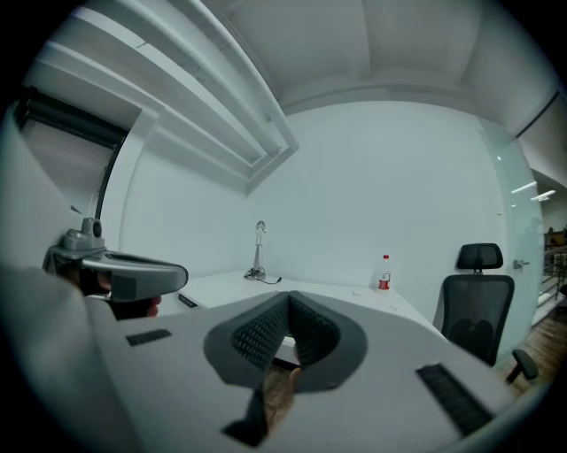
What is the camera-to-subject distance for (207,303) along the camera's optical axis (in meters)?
0.476

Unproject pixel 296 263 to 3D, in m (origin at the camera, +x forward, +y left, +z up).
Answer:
(0.967, -0.073, -0.284)

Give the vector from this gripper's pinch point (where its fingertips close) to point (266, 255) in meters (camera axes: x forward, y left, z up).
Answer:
(0.975, 0.161, -0.197)

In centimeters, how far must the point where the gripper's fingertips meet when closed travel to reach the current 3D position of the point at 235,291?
67.9

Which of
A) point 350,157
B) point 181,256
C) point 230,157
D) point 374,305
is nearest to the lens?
point 374,305

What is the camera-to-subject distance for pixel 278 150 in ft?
3.913

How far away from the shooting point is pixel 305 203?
1006 mm

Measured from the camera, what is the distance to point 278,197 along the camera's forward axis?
3.666 ft

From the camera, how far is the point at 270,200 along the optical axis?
3.769ft

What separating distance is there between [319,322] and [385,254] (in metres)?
0.914

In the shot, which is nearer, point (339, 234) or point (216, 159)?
point (339, 234)

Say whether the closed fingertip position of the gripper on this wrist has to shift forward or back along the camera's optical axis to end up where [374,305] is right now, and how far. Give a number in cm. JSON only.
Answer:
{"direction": "forward", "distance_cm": 39.7}

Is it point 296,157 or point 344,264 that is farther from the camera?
point 296,157

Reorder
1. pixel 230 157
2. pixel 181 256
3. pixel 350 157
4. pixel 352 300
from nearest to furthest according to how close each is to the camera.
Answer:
1. pixel 352 300
2. pixel 181 256
3. pixel 350 157
4. pixel 230 157

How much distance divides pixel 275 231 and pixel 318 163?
654 mm

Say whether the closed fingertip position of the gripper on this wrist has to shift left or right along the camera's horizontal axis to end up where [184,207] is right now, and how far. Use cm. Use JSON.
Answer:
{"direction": "left", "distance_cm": 65.9}

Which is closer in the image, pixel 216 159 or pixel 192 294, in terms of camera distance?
pixel 192 294

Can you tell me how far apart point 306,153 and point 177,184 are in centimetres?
101.4

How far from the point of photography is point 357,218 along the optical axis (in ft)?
2.743

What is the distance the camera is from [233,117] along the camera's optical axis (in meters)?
0.920

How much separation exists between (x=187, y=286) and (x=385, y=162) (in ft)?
4.943

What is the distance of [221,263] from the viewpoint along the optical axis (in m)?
0.999

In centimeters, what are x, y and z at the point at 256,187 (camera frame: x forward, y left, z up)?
(124.4, 29.0, 36.7)

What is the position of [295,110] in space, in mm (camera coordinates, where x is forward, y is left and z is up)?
(1213, -99, 1280)

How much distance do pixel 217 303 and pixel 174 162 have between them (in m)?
0.869

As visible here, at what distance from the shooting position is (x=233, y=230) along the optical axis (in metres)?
1.125

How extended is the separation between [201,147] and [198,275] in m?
0.948
